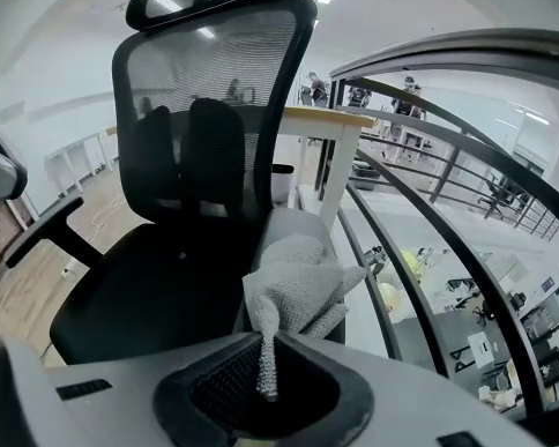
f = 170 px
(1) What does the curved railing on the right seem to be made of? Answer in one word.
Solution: Metal
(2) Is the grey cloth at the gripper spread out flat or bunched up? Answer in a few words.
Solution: It is bunched up.
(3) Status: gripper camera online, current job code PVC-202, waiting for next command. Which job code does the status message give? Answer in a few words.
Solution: Job code PVC-202
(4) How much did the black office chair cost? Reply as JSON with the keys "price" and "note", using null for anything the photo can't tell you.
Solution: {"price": null, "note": "The photo can't tell what the chair cost."}
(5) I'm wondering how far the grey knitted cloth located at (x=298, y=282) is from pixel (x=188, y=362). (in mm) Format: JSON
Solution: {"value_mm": 86}
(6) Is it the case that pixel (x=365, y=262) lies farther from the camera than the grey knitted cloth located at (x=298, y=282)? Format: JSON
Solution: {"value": true}
